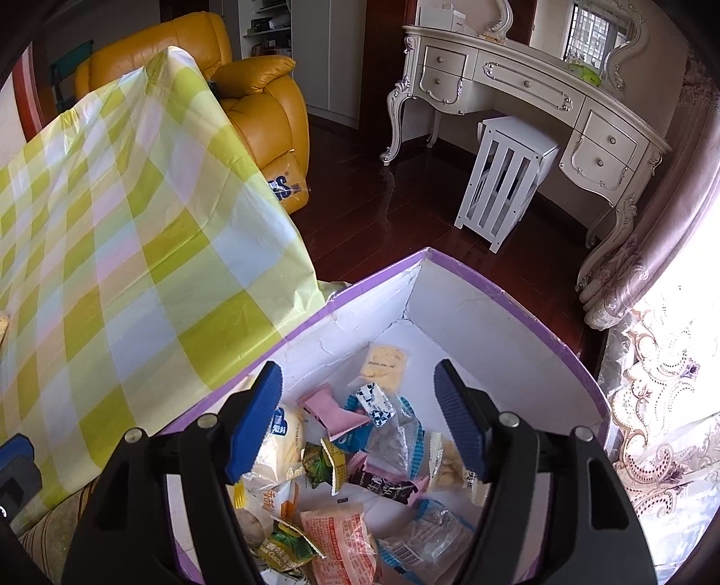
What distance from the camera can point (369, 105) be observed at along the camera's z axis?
1284 millimetres

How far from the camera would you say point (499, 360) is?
0.802ft

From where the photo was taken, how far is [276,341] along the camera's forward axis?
164 mm

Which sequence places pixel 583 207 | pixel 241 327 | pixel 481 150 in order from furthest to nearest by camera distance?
pixel 583 207, pixel 481 150, pixel 241 327

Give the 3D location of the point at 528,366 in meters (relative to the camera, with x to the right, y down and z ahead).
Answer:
(0.158, 0.065, 0.218)

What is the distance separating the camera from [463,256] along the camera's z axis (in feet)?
3.401

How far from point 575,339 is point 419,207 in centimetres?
88.5

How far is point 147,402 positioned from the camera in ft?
0.400

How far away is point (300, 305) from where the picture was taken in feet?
0.550

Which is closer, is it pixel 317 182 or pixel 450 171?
pixel 317 182

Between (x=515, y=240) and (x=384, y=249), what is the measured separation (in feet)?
2.074

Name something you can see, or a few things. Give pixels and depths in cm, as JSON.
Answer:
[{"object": "box", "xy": [518, 315], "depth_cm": 20.7}]

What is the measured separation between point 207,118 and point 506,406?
0.402 meters

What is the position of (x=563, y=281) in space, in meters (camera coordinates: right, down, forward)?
(0.909, -0.067, 0.990)

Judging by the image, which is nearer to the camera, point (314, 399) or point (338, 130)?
point (314, 399)

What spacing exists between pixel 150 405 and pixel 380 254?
949 mm

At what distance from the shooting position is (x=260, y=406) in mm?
87

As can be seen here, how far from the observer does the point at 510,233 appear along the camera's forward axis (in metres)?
1.133
